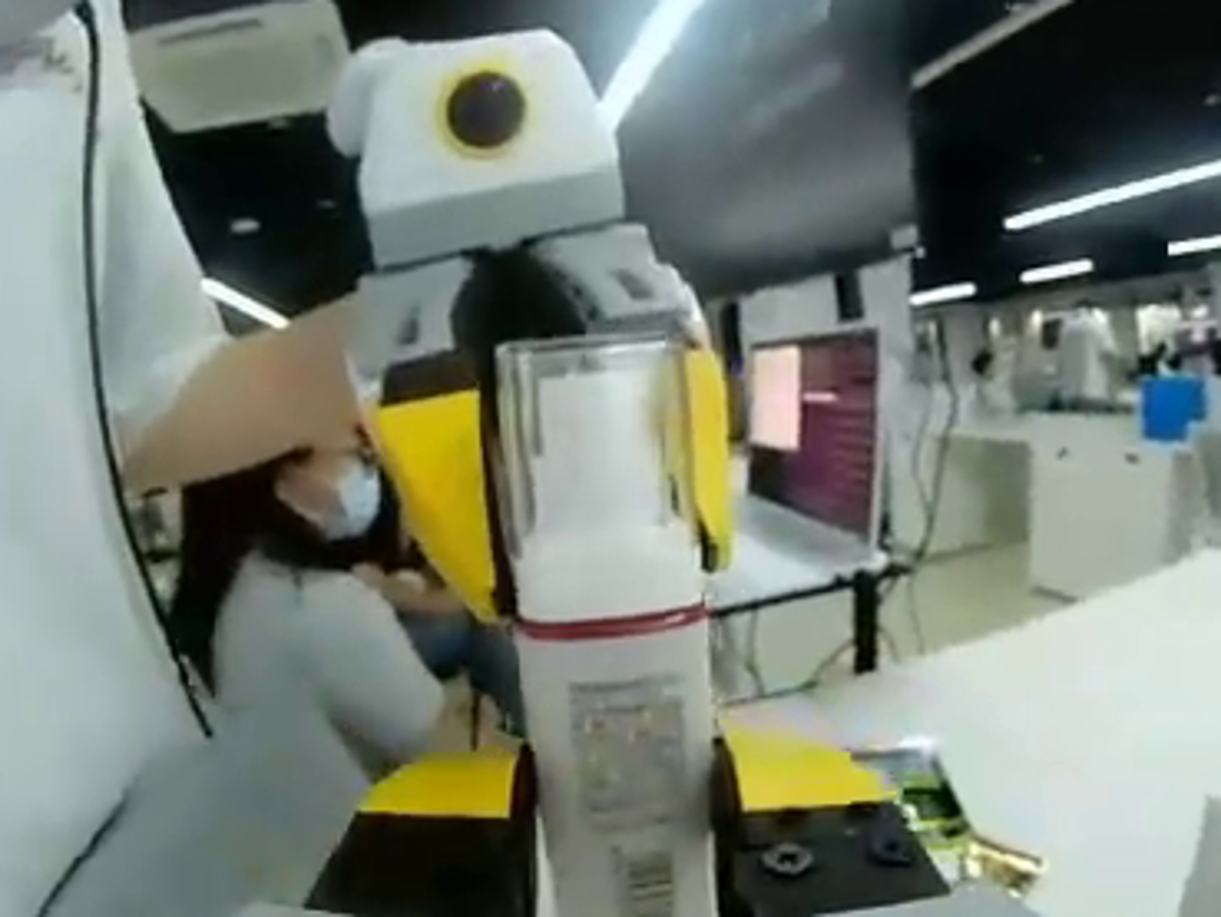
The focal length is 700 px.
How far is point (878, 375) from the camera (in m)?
0.674
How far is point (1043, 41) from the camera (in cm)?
256.8
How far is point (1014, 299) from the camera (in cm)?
479.6
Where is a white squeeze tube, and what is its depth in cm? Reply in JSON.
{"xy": [607, 557], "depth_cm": 9.8}
